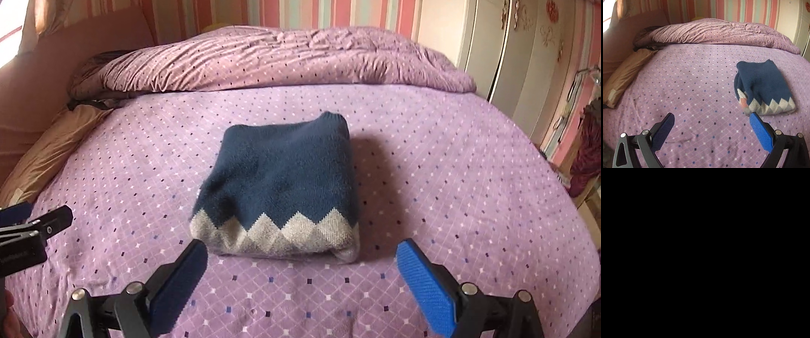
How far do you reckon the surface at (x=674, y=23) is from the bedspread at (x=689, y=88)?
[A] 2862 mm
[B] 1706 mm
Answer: B
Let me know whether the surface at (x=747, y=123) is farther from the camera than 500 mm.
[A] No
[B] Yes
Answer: A
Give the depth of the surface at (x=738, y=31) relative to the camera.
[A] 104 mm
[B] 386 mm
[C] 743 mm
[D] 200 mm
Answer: C
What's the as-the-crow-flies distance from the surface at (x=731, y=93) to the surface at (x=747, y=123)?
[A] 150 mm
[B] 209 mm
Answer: A
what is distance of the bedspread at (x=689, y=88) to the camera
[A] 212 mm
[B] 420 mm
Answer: B
